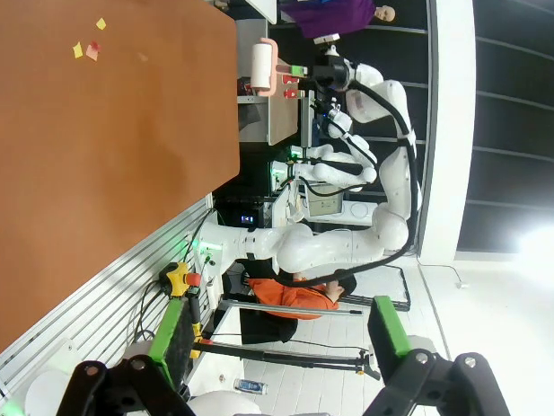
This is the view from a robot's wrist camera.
Q1. How far does point <249, 104> lie from the point of view of this shot, in centimetres?
A1. 252 centimetres.

Q2. Q: distance between point <443, 87> and point <414, 291>, in centimetres?
A2. 259 centimetres.

Q3. What distance separates point <443, 87> from the camera, in centimetres?
A3. 352 centimetres.

Q4. Please give distance of point <249, 104> from point <137, 218>. Report lengths in centimetres.
A4. 209 centimetres.

Q5. What's the range from the camera to point <137, 218>, in centimetres?
A5. 61 centimetres.

Q6. Straight-line distance, point <207, 364> to point <523, 112>, in centimetres?
A6. 473 centimetres.

Q7. What's the depth to point <370, 290>, in centimetres?
A7. 377 centimetres.

Q8. Guess how far point <207, 364> is from the lens. Report lengths in centimetres.
A8. 105 centimetres.

